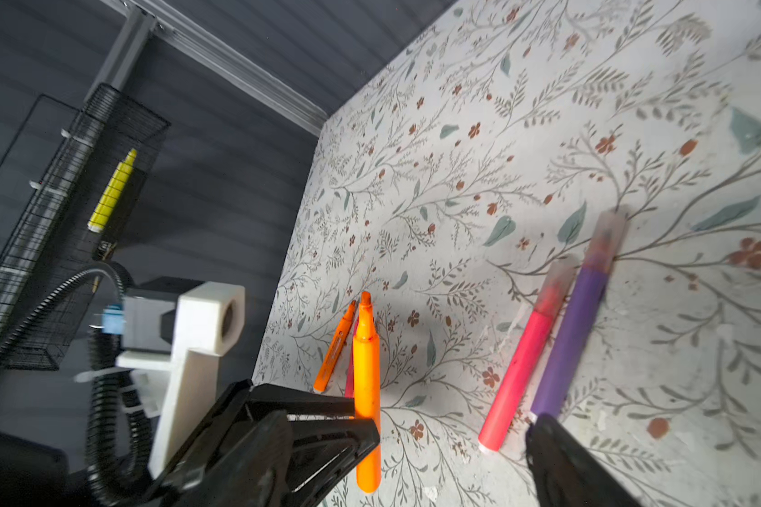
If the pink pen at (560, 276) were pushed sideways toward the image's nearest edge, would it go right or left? right
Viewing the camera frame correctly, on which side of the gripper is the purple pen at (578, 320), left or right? right
